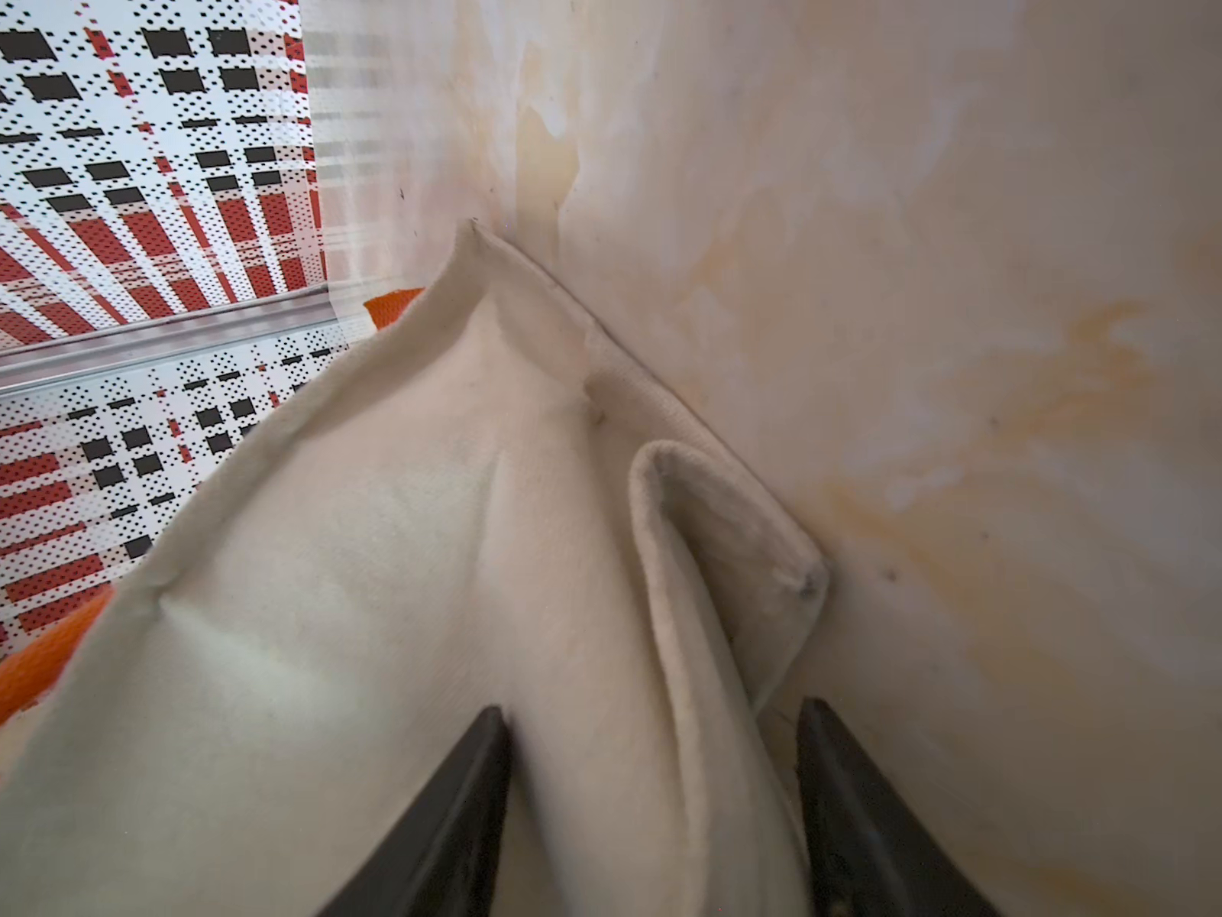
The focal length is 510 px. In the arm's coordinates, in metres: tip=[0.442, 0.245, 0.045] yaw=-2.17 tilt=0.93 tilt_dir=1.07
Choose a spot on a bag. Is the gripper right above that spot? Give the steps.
Bag: pixel (664, 636)
Going straight down, the gripper lands at: (642, 744)
Offset right in the image ~ 0.000 m
Offset up in the image ~ 0.024 m
Image right, in the arm's axes = (cos(yaw), sin(yaw)) = (cos(-2.17), sin(-2.17)) = (-0.564, -0.826)
Image up, in the arm's axes = (-sin(yaw), cos(yaw)) = (0.826, -0.564)
Move = offset right * image right + offset up * image up = 0.000 * (-0.564, -0.826) + 0.024 * (0.826, -0.564) = (0.020, -0.014) m
Target = tip + move = (0.442, 0.245) + (0.020, -0.014) = (0.462, 0.231) m
Length of the move = sqrt(0.020**2 + (-0.014)**2) = 0.024 m
Lined up (within 0.02 m)? 0.024 >= 0.02, so no
